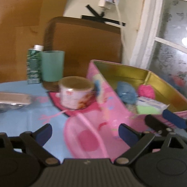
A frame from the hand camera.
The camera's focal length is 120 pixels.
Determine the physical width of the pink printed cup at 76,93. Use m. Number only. 0.083
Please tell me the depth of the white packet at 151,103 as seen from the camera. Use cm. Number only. 30.4
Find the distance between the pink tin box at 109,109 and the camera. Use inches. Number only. 10.1
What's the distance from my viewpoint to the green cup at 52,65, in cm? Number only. 37.1
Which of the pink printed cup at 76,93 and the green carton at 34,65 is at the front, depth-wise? pink printed cup
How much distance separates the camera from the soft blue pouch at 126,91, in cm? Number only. 31.2
